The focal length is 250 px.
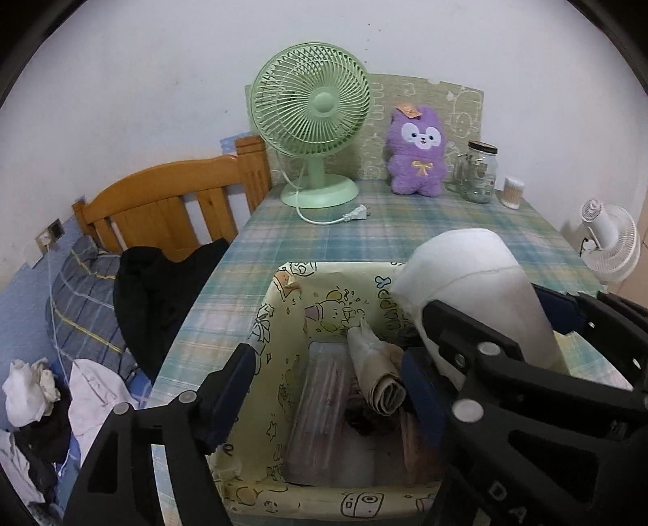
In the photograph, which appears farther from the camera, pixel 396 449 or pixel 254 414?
pixel 396 449

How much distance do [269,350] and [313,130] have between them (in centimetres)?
35.3

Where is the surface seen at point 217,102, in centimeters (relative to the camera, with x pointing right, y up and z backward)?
(-27.8, 46.2, -46.8)

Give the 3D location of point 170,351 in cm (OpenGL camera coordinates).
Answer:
(-18.2, -8.0, -24.2)

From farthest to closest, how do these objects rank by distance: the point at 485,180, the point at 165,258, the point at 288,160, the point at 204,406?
the point at 165,258 > the point at 288,160 > the point at 485,180 > the point at 204,406

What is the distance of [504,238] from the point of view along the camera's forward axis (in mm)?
369

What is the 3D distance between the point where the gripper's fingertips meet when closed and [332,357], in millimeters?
87

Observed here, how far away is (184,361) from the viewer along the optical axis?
0.232m

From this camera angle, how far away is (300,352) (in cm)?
19.9

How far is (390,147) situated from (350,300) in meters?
0.465

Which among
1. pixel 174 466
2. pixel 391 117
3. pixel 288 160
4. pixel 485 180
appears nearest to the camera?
pixel 174 466

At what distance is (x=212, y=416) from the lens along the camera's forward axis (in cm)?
6.4

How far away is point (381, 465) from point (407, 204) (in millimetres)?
461

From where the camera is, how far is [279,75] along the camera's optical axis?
27.8 centimetres

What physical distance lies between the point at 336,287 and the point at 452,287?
3.79 inches

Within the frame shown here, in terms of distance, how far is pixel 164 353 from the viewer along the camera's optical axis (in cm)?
53.8

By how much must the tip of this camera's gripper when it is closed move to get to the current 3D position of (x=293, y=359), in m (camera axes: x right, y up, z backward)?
(-0.025, -0.024, -0.052)

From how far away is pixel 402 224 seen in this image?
1.364ft

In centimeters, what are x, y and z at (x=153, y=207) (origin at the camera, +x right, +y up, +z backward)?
(-57.4, 25.2, -65.5)

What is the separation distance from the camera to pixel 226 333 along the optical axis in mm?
262

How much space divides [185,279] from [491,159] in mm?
894

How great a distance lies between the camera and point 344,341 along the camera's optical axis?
22.1 cm

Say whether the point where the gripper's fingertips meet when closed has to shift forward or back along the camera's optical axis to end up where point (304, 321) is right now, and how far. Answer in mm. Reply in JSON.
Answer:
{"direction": "forward", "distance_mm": 74}

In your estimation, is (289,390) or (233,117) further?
(233,117)

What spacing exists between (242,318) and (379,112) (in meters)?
0.541

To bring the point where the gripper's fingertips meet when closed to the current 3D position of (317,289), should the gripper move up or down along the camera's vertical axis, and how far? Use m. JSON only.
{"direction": "up", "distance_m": 0.029}

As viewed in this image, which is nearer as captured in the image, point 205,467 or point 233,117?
point 205,467
